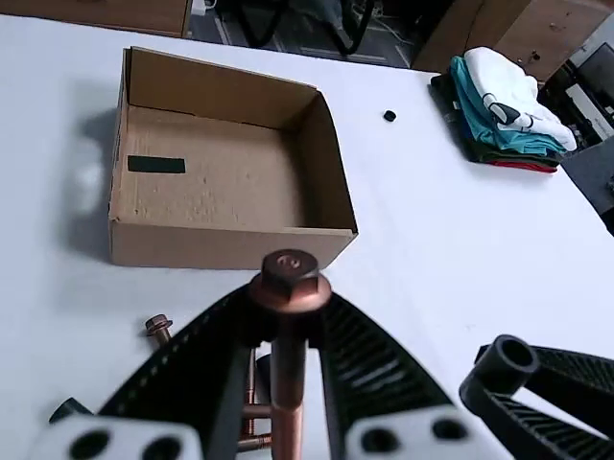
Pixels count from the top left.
Please report the distance between the lens and the copper bolt at pixel 290,277.
A. 4 cm B. 11 cm C. 5 cm D. 8 cm
B.
Is the point at 493,271 more remote from the camera than the point at 122,264?
A. No B. Yes
B.
Along the viewing direction, how far away is the point at 480,36?
A. 343 cm B. 203 cm C. 71 cm D. 120 cm
B.
dist the point at 480,36 to the copper bolt at pixel 290,277?
A. 227 cm B. 479 cm C. 108 cm
A.
how far away is the point at 19,304 from the camera in this shot
A. 21 cm B. 30 cm
B.
